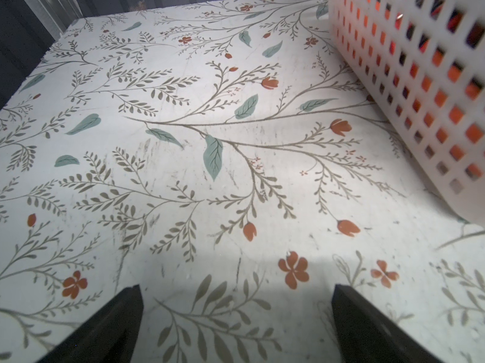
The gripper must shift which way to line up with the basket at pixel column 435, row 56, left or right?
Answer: Right.
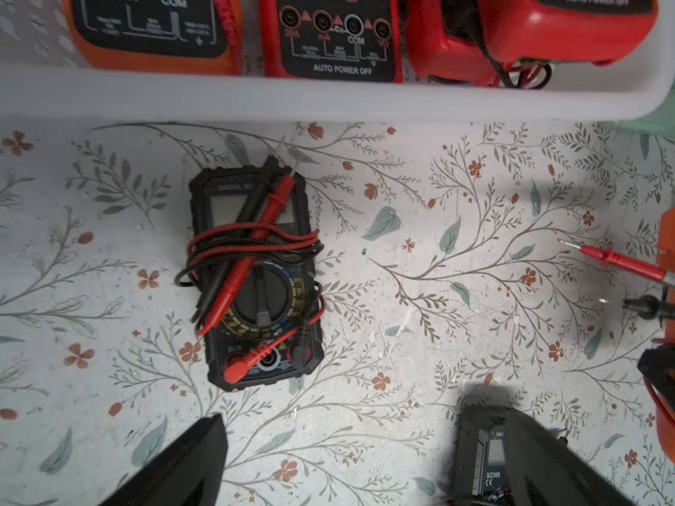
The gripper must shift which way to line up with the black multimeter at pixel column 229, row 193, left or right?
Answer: Left.
